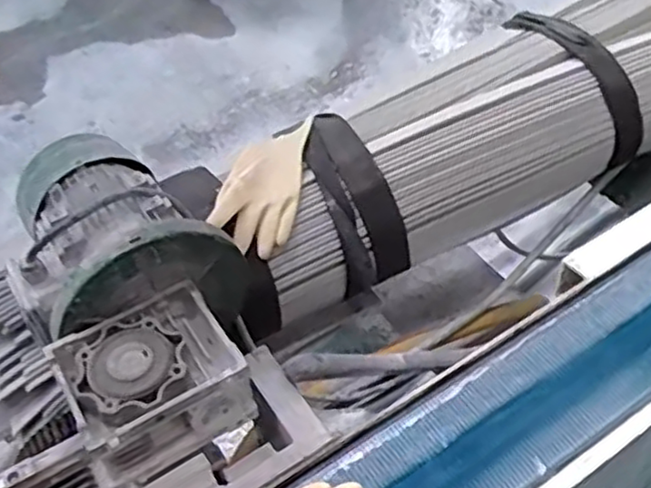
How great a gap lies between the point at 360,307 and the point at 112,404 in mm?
483

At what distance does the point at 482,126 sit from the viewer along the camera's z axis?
3.066ft

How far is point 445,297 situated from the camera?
1.139 m

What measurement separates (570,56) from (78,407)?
75.8cm

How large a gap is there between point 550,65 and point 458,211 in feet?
0.774

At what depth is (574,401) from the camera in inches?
25.41

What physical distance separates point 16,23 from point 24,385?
122.6 centimetres

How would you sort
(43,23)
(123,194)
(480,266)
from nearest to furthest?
(123,194)
(480,266)
(43,23)

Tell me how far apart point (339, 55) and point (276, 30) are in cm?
19.1

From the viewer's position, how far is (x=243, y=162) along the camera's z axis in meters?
0.914

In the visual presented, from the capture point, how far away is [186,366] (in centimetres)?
60.6

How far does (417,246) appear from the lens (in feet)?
3.090

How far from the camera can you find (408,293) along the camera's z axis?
1.156 meters

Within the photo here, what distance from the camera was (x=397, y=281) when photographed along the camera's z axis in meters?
1.171

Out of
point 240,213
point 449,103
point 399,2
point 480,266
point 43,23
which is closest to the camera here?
point 240,213

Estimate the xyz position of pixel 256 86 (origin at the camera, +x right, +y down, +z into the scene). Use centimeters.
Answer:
(-18.2, -41.6, 189.8)

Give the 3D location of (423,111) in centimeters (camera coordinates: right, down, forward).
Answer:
(13.2, -17.9, 96.5)

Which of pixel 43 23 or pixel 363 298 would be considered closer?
pixel 363 298

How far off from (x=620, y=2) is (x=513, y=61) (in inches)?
7.81

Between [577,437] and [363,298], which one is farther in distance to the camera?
[363,298]

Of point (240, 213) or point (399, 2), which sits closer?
point (240, 213)

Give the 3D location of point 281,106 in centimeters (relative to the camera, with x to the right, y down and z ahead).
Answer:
(-11.7, -37.0, 193.3)

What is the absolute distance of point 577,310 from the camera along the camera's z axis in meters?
0.702
